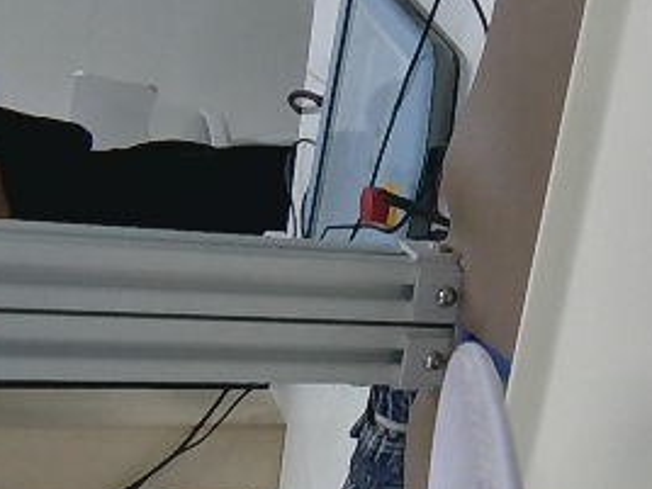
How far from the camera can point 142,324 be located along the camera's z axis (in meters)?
0.49

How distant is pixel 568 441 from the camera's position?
0.42m

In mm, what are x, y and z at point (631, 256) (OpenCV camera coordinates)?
(107, 4, 388)

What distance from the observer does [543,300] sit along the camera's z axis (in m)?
0.43

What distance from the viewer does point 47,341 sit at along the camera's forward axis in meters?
0.48

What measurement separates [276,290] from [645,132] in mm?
190

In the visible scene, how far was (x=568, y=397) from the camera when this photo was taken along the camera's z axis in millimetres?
422

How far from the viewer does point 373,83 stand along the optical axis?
35.53 inches

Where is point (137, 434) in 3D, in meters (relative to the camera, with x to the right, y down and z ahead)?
(-0.199, 0.202, 1.209)

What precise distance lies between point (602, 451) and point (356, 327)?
0.508 feet

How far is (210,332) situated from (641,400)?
8.03 inches

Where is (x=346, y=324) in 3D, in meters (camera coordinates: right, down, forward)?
(0.010, 0.037, 0.519)

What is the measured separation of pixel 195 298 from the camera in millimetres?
498

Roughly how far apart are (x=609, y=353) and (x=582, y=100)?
0.09 metres

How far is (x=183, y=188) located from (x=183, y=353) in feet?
3.68

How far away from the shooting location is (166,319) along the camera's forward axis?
49.6 cm

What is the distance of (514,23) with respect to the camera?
492 millimetres
